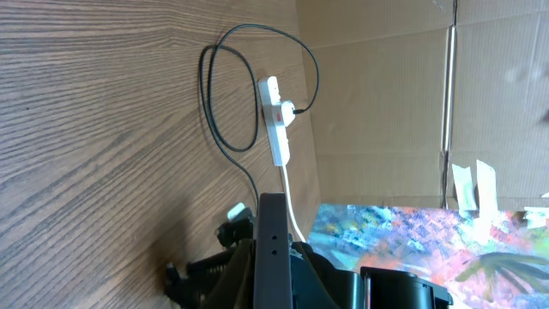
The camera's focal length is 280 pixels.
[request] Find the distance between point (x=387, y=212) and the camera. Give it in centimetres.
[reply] 105.3 cm
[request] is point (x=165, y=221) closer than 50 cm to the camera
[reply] yes
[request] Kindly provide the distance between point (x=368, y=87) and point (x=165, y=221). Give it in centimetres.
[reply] 77.5 cm
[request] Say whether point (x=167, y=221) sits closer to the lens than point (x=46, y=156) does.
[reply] no
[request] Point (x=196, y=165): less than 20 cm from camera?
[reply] no
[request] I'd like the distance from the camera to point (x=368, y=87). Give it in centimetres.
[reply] 90.2 cm
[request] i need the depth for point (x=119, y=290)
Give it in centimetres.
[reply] 27.7 cm
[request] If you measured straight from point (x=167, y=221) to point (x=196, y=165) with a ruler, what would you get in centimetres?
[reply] 8.9 cm
